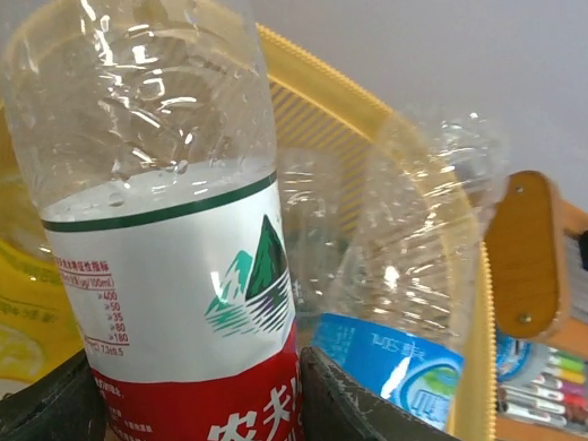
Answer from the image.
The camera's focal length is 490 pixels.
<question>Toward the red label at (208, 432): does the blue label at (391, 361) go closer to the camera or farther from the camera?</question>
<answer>closer</answer>
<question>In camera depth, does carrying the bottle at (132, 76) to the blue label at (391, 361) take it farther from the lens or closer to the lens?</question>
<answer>farther</answer>
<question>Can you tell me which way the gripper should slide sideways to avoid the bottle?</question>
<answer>right</answer>
